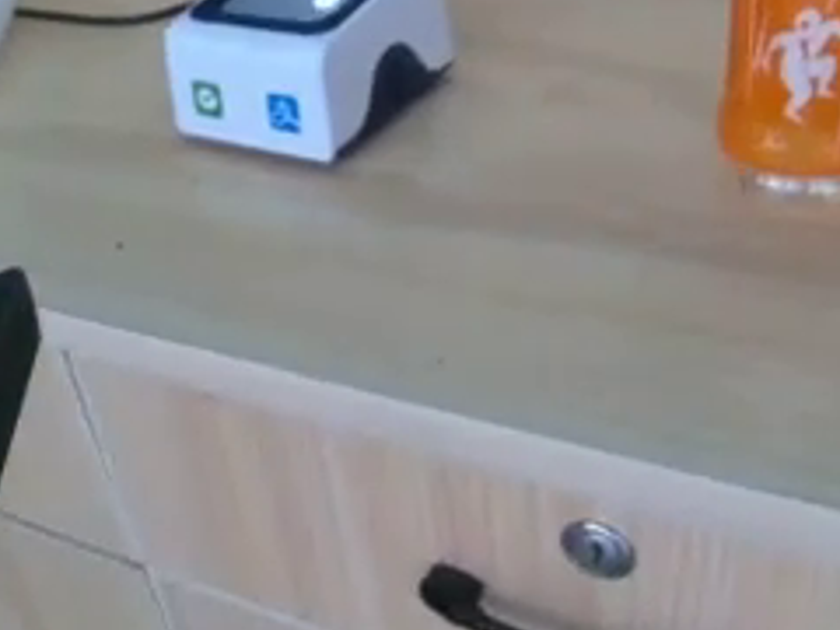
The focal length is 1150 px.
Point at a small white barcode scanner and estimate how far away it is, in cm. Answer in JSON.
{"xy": [313, 47], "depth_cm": 47.3}
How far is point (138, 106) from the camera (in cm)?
58.1
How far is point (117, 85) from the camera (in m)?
0.60
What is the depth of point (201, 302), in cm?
43.1
